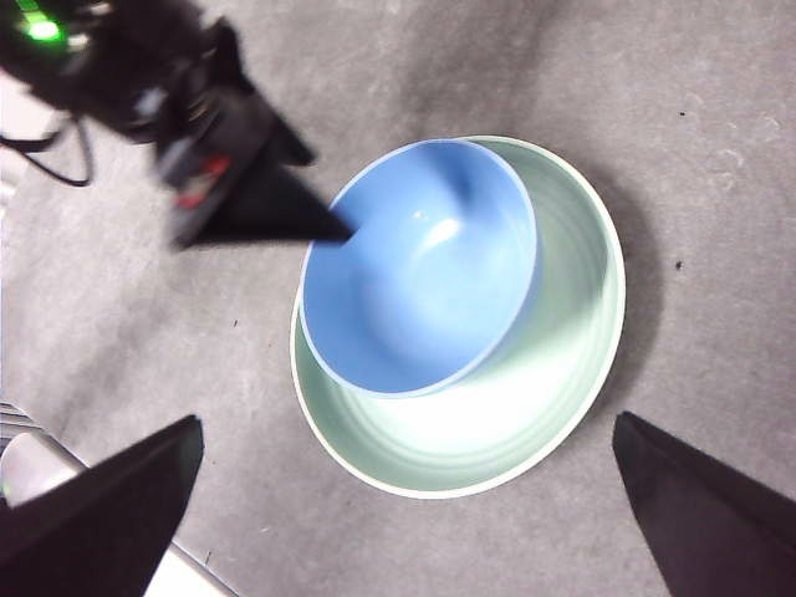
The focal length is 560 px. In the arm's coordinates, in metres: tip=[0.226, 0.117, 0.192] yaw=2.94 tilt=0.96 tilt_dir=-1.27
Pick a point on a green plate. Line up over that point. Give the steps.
Green plate: at (565, 361)
Where the gripper would land: (619, 497)
Error right in the image ≈ -0.015 m
Error up in the image ≈ 0.064 m
Image right, in the arm's axes = (cos(yaw), sin(yaw)) = (cos(2.94), sin(2.94)) = (-0.980, 0.200)
Image up, in the arm's axes = (-sin(yaw), cos(yaw)) = (-0.200, -0.980)
Move = error right · image right + error up · image up = -0.015 · (-0.980, 0.200) + 0.064 · (-0.200, -0.980) = (0.002, -0.066) m
New position = tip + move = (0.226, 0.117) + (0.002, -0.066) = (0.228, 0.051) m
Distance to move = √(0.002² + (-0.066)²) = 0.066 m
Already lined up (within 0.02 m)? 0.066 ≥ 0.02, so no
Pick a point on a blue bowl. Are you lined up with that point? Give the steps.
Blue bowl: at (422, 265)
Where the gripper would land: (619, 497)
Error right in the image ≈ -0.093 m
Error up in the image ≈ 0.136 m
Image right, in the arm's axes = (cos(yaw), sin(yaw)) = (cos(2.94), sin(2.94)) = (-0.980, 0.200)
Image up, in the arm's axes = (-sin(yaw), cos(yaw)) = (-0.200, -0.980)
Move = error right · image right + error up · image up = -0.093 · (-0.980, 0.200) + 0.136 · (-0.200, -0.980) = (0.064, -0.152) m
New position = tip + move = (0.226, 0.117) + (0.064, -0.152) = (0.290, -0.035) m
Distance to move = √(0.064² + (-0.152)²) = 0.165 m
Lined up (within 0.02 m)? 0.165 ≥ 0.02, so no
